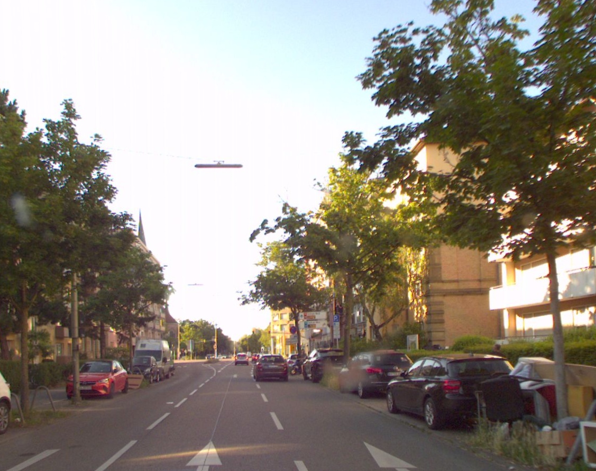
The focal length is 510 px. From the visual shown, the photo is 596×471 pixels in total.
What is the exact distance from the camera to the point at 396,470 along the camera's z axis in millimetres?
6423

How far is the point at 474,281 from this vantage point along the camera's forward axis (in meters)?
37.1

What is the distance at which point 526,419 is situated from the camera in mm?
7620

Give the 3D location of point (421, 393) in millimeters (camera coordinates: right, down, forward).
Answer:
(2461, 3163, 10411)

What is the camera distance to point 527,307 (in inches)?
1198

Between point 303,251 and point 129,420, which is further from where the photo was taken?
point 303,251

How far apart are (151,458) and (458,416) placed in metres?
5.65

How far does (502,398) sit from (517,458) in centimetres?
93

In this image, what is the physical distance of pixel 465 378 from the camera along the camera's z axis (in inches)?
380

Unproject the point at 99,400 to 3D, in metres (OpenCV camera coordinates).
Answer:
(-7.31, 5.85, 17.30)

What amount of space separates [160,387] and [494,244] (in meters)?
21.2

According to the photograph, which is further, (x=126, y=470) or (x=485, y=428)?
(x=485, y=428)

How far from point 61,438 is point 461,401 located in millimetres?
7722

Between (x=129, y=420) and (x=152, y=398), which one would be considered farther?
(x=152, y=398)

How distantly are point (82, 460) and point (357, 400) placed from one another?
33.9 ft

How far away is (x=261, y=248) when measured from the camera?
38801 mm

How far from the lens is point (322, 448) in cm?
774

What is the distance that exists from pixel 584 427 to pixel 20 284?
12.2m

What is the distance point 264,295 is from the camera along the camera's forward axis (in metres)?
35.9

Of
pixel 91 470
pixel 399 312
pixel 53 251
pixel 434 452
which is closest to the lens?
pixel 91 470

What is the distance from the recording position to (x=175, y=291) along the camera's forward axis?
2705 cm

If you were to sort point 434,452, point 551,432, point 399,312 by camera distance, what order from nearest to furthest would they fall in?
point 551,432, point 434,452, point 399,312

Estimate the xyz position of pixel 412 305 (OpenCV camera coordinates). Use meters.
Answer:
(8.41, 5.38, 40.30)
